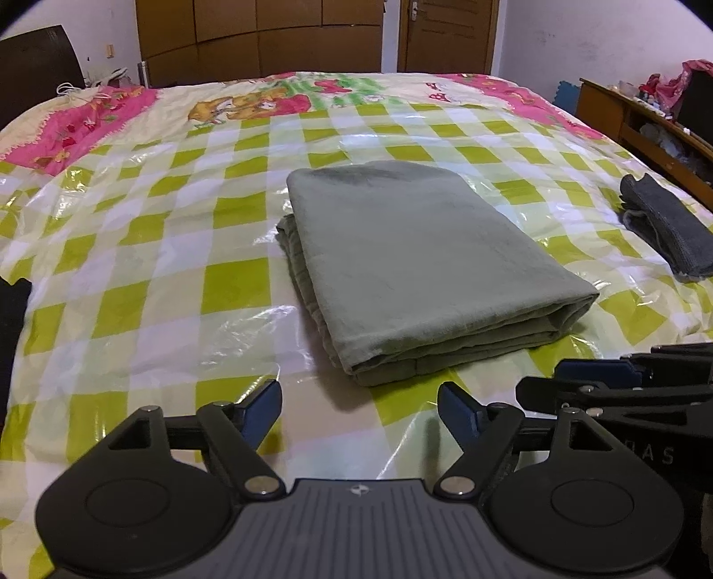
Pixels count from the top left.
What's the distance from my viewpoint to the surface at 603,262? The camera is 27 centimetres from the surface at 603,262.
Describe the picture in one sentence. A gripper's black jaws are in front of a gray folded cloth lying on a green and white checked plastic-covered surface, with brown wooden furniture and a door in the background.
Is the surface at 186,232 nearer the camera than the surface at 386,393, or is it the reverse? The surface at 386,393 sits closer.
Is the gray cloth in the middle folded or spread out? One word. Folded
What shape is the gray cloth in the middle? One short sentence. It is roughly rectangular.
